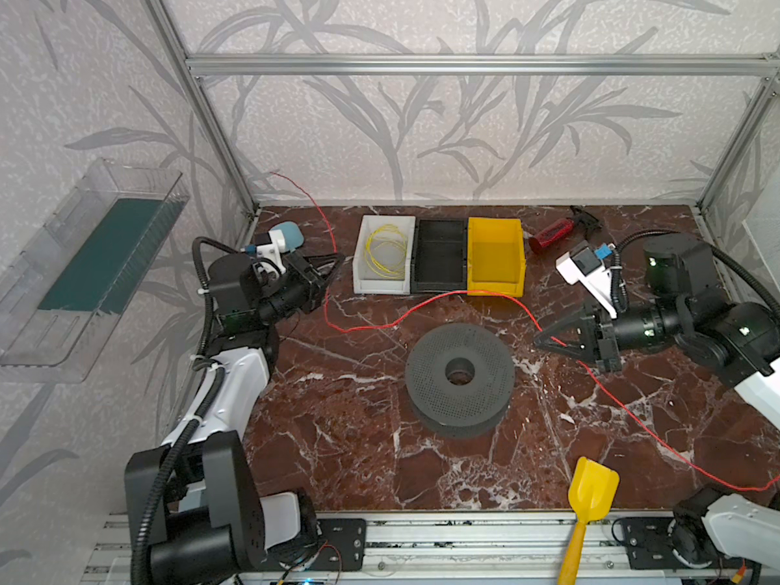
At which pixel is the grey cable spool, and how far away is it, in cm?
(462, 411), 82.4 cm
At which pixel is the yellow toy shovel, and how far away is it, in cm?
(593, 488), 80.0 cm
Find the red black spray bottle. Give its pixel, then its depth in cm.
(547, 234), 112.7 cm
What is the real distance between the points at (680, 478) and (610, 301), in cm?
46.8
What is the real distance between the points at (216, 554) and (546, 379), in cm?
64.6
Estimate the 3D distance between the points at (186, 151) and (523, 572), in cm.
101.2
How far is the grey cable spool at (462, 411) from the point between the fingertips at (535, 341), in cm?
27.5
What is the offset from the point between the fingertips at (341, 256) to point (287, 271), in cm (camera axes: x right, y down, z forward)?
-6.6, 2.2, -7.6
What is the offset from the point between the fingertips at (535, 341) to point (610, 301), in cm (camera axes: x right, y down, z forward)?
7.9, -5.9, -5.8
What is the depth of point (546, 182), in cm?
124.0
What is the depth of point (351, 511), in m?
0.791
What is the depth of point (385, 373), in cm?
94.5
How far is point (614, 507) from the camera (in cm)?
78.6
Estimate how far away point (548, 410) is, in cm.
89.5
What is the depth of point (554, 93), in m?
1.044
